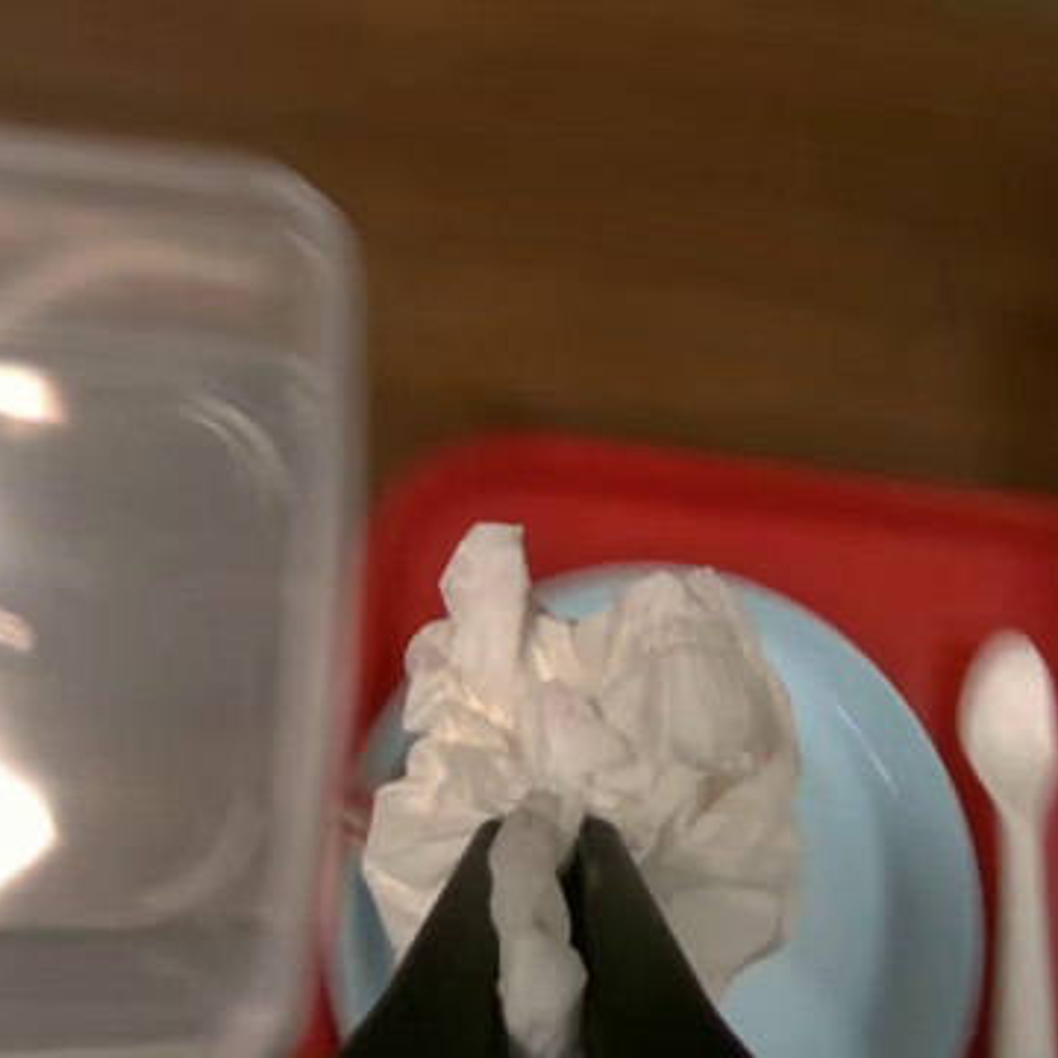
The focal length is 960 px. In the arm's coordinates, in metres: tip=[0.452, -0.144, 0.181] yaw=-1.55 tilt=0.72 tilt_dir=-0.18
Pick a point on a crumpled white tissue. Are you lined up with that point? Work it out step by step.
Crumpled white tissue: at (586, 721)
Going straight down, the gripper lands at: (440, 806)
Offset right in the picture ≈ 0.005 m
Offset up in the picture ≈ 0.015 m
Picture right, in the arm's axes = (cos(yaw), sin(yaw)) = (cos(-1.55), sin(-1.55)) = (0.021, -1.000)
Picture up, in the arm's axes = (-sin(yaw), cos(yaw)) = (1.000, 0.021)
Move = offset right × picture right + offset up × picture up = 0.005 × (0.021, -1.000) + 0.015 × (1.000, 0.021) = (0.015, -0.005) m
Target = tip + move = (0.452, -0.144) + (0.015, -0.005) = (0.467, -0.149) m
Length of the move = √(0.015² + (-0.005)²) = 0.016 m
Lined up (within 0.02 m)? 0.016 < 0.02, so yes
